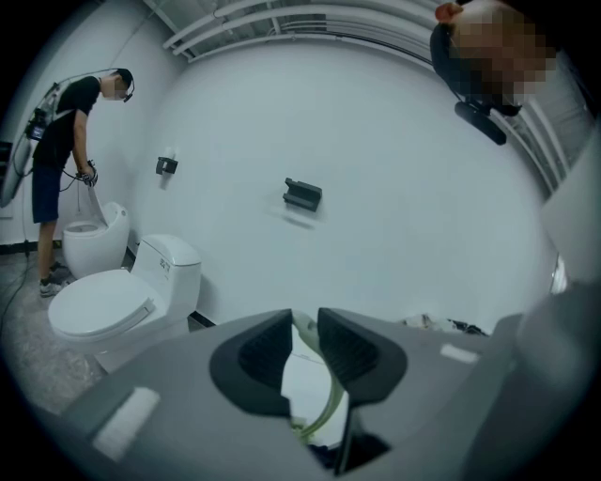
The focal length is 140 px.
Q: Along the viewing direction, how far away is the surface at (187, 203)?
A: Approximately 80.5 cm
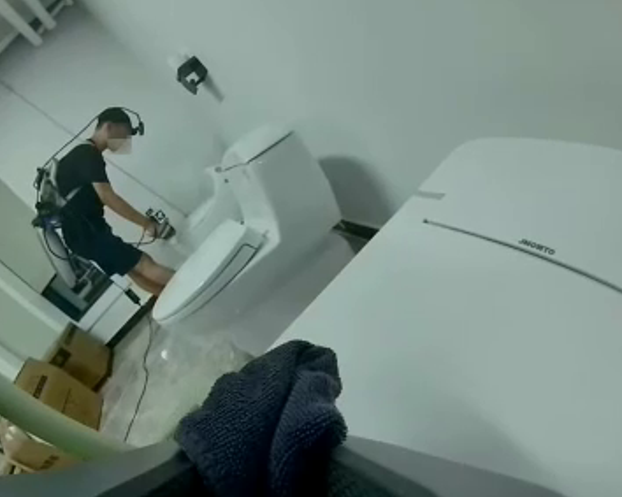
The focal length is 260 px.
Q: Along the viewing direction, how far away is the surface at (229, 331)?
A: Approximately 87.6 cm
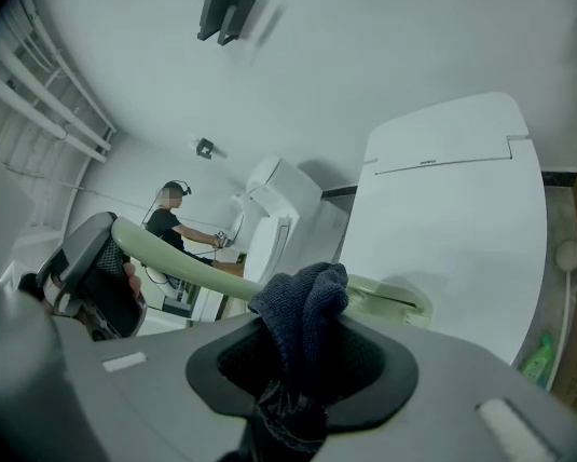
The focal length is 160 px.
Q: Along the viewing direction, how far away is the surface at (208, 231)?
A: Approximately 233.1 cm
